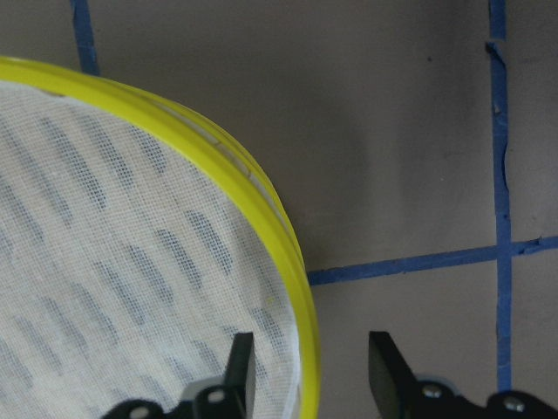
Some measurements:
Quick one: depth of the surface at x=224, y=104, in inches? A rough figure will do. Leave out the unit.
9
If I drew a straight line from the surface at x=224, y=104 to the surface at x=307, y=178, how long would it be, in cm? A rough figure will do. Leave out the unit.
7
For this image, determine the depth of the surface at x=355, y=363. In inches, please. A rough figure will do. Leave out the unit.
11
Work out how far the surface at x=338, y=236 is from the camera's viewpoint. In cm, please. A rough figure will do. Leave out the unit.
26
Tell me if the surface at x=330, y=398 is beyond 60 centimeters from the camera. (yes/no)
No.
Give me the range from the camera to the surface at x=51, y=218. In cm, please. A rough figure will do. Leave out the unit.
17
